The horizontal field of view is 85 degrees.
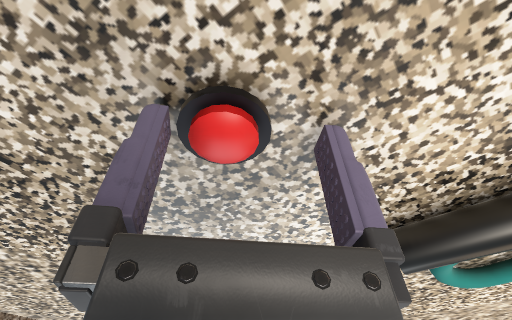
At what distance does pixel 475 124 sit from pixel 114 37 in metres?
0.172

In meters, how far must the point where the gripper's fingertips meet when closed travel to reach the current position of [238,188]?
0.058

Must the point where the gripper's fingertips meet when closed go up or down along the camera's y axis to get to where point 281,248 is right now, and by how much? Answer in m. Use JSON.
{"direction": "down", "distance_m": 0.037}

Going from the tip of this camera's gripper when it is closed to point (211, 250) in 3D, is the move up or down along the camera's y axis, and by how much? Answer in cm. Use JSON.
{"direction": "down", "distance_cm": 3.6}

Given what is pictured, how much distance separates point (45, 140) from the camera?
14.5cm

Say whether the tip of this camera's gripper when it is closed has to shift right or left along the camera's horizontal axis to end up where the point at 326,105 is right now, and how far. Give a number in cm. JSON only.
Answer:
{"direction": "right", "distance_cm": 3.7}

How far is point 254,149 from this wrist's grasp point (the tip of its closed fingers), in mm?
10

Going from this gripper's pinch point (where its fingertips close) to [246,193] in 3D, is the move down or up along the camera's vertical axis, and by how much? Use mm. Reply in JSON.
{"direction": "down", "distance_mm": 36}

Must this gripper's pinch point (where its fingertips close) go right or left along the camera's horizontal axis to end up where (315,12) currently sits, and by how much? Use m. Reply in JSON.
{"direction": "right", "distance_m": 0.026}

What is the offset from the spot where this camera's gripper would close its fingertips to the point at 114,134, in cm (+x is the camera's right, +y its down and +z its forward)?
(-6.8, 0.1, 1.3)

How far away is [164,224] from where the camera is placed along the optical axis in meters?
0.208

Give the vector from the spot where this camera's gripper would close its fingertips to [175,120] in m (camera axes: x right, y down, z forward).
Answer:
(-0.035, -0.005, 0.007)

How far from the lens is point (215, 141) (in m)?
0.122

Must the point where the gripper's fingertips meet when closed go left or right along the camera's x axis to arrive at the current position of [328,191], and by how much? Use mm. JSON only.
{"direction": "right", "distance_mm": 34}

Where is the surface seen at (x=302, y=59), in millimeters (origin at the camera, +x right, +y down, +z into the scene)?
(19, -41, 115)

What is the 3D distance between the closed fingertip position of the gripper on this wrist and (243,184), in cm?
5.4

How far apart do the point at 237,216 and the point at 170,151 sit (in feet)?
0.245

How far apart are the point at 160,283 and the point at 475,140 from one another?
169 millimetres

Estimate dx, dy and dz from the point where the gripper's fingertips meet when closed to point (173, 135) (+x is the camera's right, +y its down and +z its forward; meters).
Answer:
(-0.038, 0.002, 0.014)

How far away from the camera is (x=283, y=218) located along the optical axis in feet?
0.670
